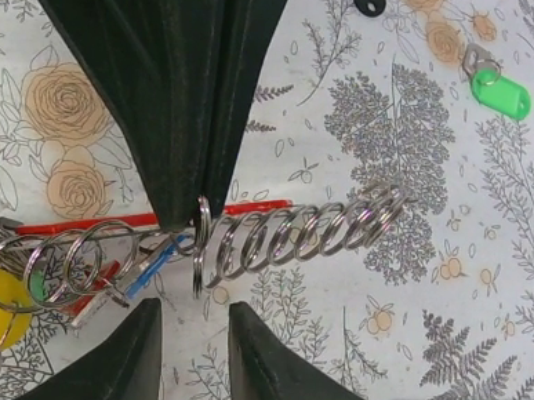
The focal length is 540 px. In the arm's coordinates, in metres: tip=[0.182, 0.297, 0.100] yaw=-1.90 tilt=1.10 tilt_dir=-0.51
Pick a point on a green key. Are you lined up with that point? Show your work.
Green key: at (502, 95)
Going straight down, the gripper lands at: (124, 330)
Gap right in the picture: about 0.234 m
Gap up in the picture: about 0.147 m
Picture right, in the arm's axes = (cos(yaw), sin(yaw)) = (cos(-1.90), sin(-1.90)) = (-0.323, -0.946)
Picture up, in the arm's axes = (-sin(yaw), cos(yaw)) = (0.946, -0.323)
Move = gap right * picture right + gap up * picture up = 0.234 * (-0.323, -0.946) + 0.147 * (0.946, -0.323) = (0.063, -0.269) m
Target = tip + move = (0.182, 0.297) + (0.063, -0.269) = (0.245, 0.028) m
Length of the move = sqrt(0.063^2 + (-0.269)^2) = 0.276 m
Lined up (within 0.02 m)? 0.276 >= 0.02, so no
